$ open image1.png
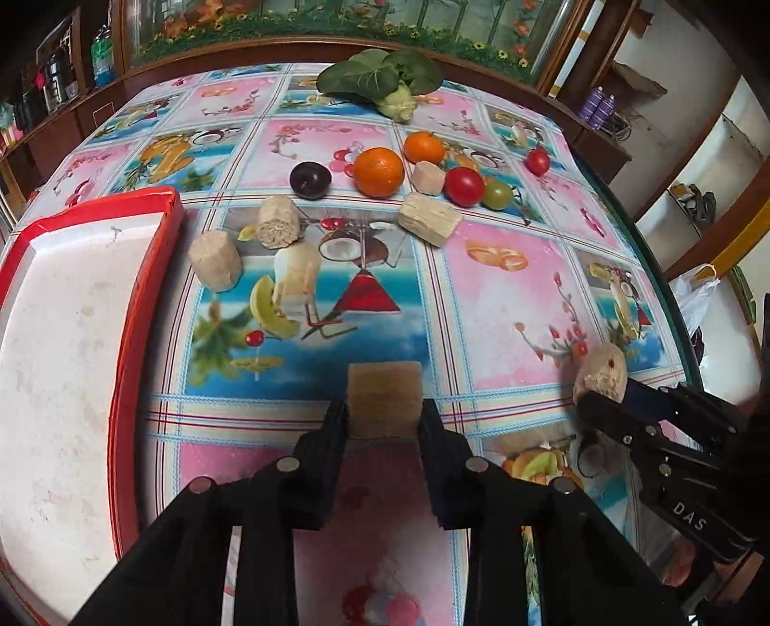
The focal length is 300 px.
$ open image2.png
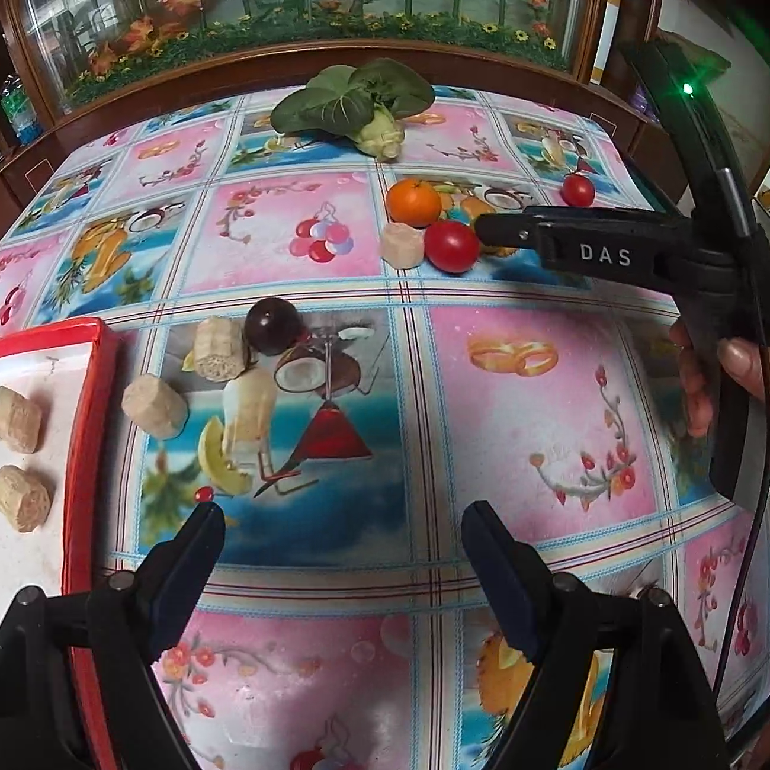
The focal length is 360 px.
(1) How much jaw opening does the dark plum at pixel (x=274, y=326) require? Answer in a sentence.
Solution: The dark plum at pixel (x=274, y=326) is roughly 3 centimeters across.
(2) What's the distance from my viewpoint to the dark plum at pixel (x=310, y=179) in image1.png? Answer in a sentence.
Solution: From the lens, the dark plum at pixel (x=310, y=179) in image1.png is about 16 centimeters away.
